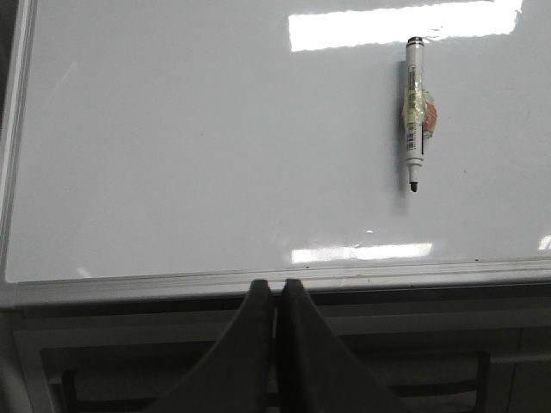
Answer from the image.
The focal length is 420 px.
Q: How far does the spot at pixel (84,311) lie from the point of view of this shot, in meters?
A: Somewhere near 0.352 meters.
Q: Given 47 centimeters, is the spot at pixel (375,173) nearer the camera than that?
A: yes
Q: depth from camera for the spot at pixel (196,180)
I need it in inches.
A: The depth is 14.1 inches.
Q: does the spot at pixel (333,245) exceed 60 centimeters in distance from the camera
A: no
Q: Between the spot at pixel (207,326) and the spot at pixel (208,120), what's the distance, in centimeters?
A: It's about 18.0 centimeters.
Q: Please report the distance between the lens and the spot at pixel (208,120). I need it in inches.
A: It's about 14.7 inches away.
